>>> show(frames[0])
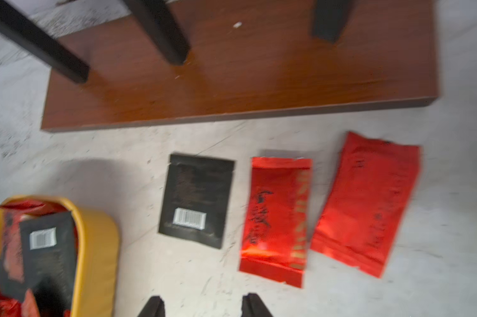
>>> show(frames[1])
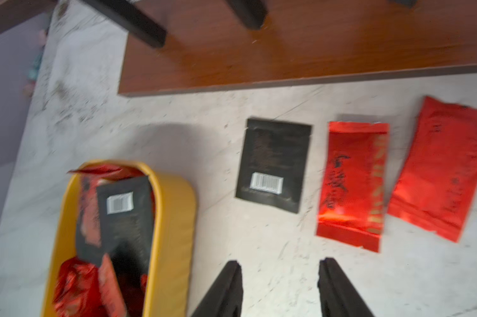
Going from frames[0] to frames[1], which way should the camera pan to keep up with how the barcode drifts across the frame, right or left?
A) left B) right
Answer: B)
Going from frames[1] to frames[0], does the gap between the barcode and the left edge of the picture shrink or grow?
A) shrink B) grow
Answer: A)
